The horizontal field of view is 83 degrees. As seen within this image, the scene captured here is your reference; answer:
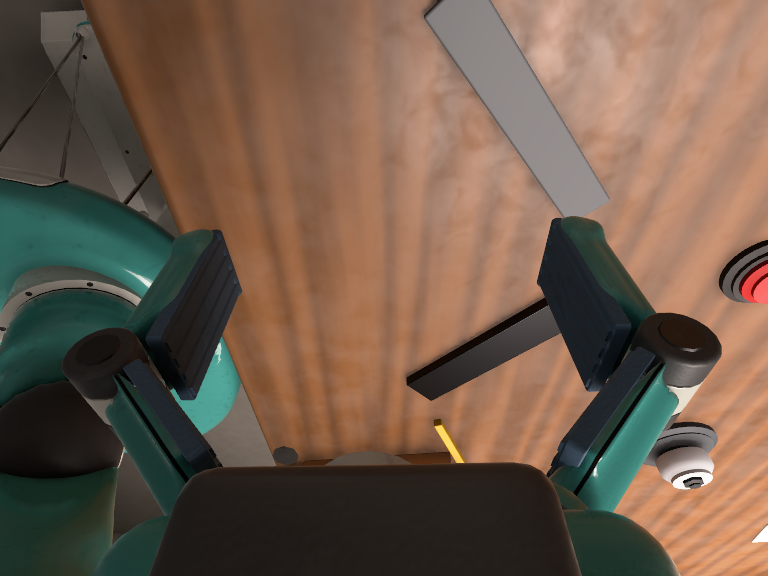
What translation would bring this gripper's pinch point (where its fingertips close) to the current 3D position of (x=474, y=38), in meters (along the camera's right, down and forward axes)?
(0.062, -0.163, 0.168)

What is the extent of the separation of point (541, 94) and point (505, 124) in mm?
32

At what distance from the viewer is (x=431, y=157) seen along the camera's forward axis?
14.55 inches

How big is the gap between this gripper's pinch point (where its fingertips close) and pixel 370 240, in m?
0.293

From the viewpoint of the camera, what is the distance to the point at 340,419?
2.081ft

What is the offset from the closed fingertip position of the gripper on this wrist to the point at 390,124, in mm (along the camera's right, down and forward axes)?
(4, -122, 216)

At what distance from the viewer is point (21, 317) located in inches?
17.01

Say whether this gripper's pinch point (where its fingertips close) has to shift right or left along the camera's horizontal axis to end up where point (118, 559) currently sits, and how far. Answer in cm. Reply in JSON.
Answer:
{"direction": "left", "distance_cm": 3.2}

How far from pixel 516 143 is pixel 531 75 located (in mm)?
51

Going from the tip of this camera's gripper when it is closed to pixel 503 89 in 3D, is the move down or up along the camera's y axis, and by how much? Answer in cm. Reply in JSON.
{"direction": "up", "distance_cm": 13.8}

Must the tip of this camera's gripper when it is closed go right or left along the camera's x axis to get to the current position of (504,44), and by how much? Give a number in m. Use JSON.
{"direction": "right", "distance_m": 0.084}

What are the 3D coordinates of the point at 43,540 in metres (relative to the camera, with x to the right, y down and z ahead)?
(-0.229, 0.170, 0.293)

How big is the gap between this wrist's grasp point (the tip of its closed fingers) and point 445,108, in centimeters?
24.9

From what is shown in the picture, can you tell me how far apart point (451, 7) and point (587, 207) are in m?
0.205

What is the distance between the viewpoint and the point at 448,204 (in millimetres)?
399

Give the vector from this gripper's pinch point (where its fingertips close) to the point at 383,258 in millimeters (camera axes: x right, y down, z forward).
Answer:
(-1, -19, 305)

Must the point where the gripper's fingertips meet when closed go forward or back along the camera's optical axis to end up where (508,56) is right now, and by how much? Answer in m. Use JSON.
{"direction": "forward", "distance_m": 0.175}

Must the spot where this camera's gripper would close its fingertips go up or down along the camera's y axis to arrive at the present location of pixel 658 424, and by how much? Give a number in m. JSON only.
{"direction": "down", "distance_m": 0.037}

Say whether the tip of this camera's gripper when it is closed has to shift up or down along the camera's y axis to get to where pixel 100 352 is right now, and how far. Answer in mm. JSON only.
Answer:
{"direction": "down", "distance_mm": 24}

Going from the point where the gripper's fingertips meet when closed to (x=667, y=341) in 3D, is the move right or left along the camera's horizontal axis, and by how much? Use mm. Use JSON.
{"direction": "right", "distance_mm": 56}
